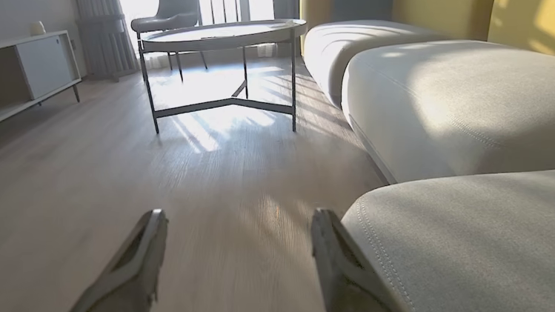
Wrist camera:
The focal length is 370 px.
**Question:** how far is it the chair @ (167, 7) to the spot at pixel (535, 196)
[meters] Answer in a sentence.
**Answer:** The segment joining the chair @ (167, 7) and the spot at pixel (535, 196) has a length of 3.72 meters.

**Question:** Judging from the image, how far is the spot at pixel (447, 70) from the spot at pixel (284, 218)? [meters] Answer in a sentence.
**Answer:** The spot at pixel (284, 218) lies at a distance from the spot at pixel (447, 70) of about 0.60 meters.

**Question:** The spot at pixel (535, 196): more than 1 meter from the lens or not?
**Answer:** No

